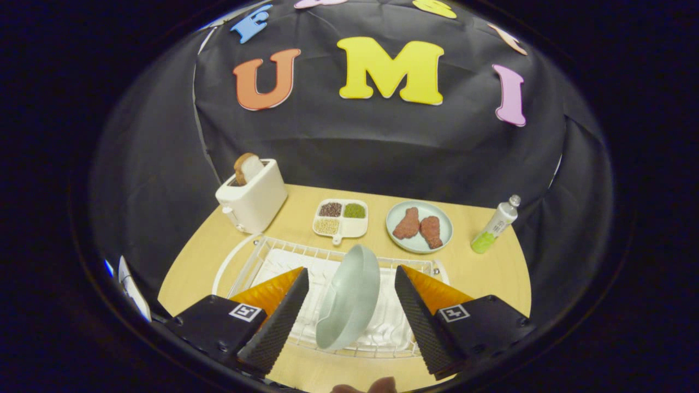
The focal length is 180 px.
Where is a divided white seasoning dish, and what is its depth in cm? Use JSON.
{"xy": [341, 218], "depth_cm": 51.7}
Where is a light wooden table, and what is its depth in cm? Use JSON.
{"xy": [486, 273], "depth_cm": 34.5}
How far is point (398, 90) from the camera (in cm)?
46.0
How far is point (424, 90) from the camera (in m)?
0.441
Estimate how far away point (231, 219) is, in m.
0.400
